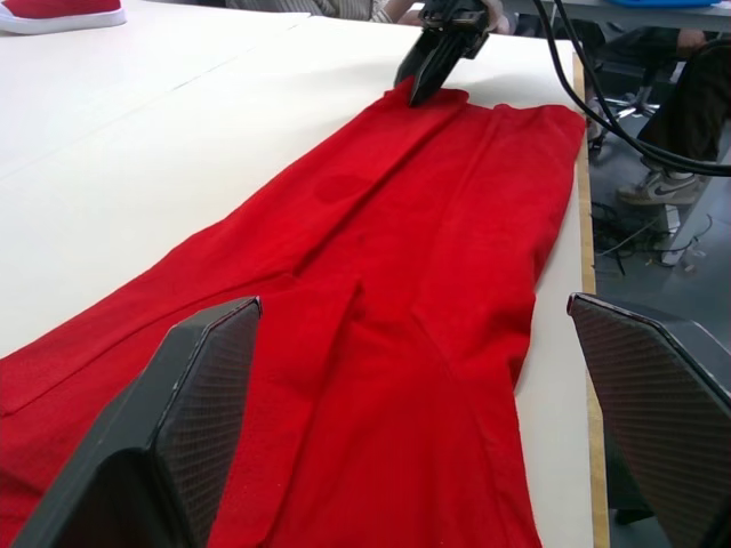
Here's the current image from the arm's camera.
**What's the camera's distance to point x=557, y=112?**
39.8 cm.

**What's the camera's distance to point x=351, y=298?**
21.0 cm.

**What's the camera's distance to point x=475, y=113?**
40.2 cm.

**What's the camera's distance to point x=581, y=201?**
29.9 cm.

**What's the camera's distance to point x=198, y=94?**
45.8 cm.

